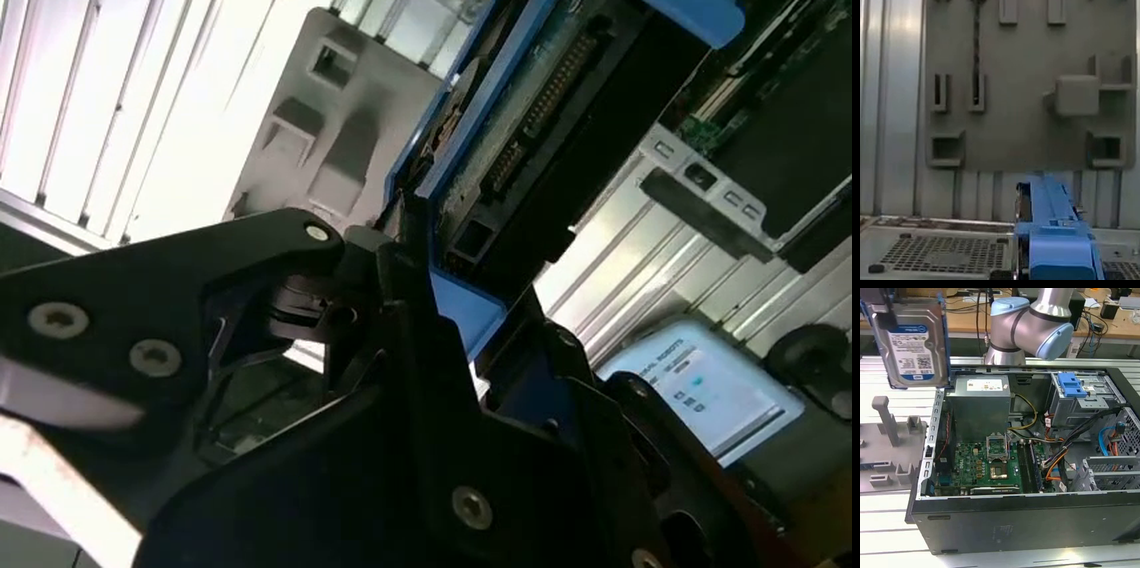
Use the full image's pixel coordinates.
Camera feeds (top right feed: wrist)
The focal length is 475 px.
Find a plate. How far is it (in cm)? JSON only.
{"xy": [1033, 59], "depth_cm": 46.9}
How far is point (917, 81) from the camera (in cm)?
47.6
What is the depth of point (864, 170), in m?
0.47
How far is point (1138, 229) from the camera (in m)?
0.47
